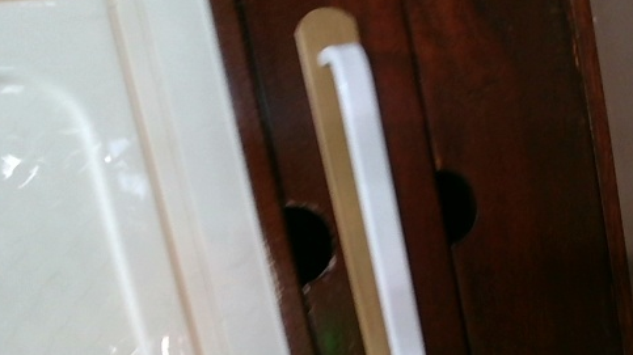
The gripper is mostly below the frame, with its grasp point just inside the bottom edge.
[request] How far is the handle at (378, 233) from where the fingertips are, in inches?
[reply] ~2.8 in
